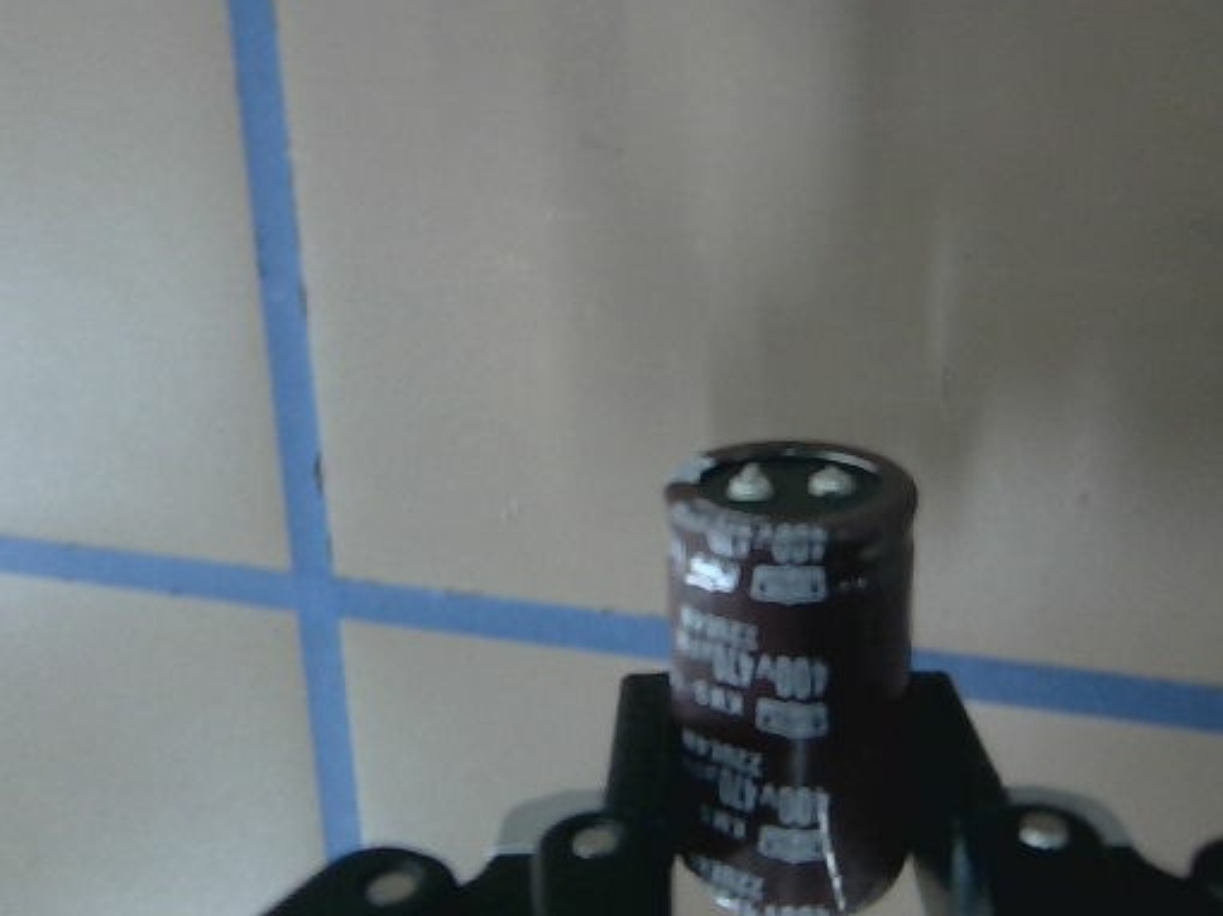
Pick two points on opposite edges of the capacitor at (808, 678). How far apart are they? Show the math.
Physical size ≈ 2.8 cm
Endpoints: (670, 678), (907, 678)
Size in pixels = 907 − 670 = 237 px
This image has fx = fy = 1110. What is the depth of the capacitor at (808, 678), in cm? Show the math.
Distance = focal length × physical size ÷ size in pixels = 1110 × 2.8 ÷ 237 = 13.1 cm
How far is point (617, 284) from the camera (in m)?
0.190
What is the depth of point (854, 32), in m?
0.171
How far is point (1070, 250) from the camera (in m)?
0.173
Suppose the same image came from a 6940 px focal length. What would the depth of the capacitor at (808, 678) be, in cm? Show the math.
Distance = focal length × physical size ÷ size in pixels = 6940 × 2.8 ÷ 237 = 82.0 cm
